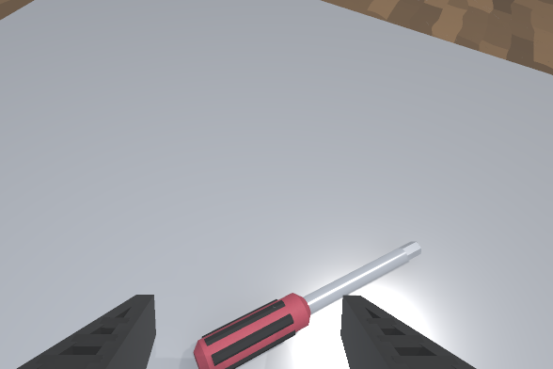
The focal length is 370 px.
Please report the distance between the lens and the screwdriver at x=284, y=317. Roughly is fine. 148 millimetres
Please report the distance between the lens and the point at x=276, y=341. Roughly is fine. 146 millimetres
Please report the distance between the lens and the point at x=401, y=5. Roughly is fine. 365 millimetres
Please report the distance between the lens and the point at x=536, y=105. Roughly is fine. 284 millimetres
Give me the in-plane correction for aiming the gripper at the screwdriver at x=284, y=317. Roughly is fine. 14 millimetres right, 39 millimetres down
